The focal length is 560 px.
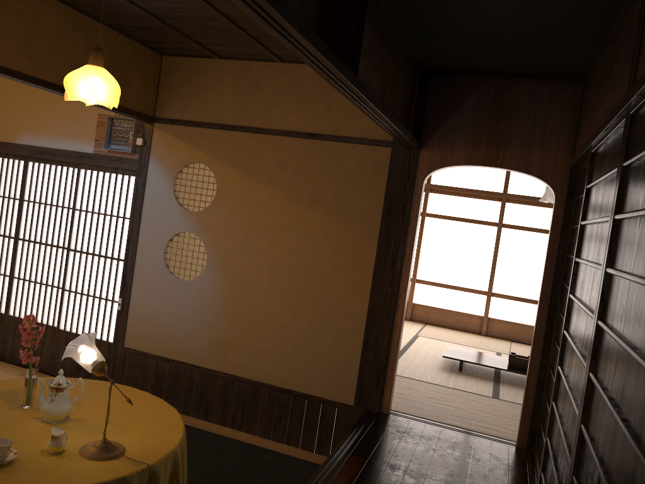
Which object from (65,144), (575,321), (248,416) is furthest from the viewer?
(65,144)

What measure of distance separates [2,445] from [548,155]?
3.59 metres

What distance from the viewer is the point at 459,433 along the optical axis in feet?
13.2

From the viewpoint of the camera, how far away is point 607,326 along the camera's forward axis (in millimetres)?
1856

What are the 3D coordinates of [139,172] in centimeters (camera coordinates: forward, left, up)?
(494, 162, 47)

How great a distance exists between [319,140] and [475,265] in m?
8.48

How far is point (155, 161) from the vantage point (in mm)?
4902

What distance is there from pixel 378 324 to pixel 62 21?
3.11m

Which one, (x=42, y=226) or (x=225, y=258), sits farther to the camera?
(x=42, y=226)

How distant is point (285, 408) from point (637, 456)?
348 cm

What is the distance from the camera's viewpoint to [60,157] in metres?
5.22

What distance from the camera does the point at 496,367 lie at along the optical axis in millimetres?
5719

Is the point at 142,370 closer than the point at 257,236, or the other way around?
the point at 257,236

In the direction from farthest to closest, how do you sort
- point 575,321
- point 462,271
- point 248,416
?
point 462,271 > point 248,416 > point 575,321

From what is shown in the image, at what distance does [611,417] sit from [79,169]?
4.82 m

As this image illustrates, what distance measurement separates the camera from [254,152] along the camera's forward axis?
15.1ft

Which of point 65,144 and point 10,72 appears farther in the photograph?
point 65,144

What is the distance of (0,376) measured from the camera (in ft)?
16.5

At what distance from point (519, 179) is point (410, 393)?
8348 mm

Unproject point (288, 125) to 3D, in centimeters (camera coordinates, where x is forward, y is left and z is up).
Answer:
(451, 27, 81)

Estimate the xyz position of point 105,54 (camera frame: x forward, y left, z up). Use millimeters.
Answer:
(4250, 1652, 1303)

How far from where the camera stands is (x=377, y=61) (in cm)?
306

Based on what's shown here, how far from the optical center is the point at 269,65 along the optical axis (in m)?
4.57
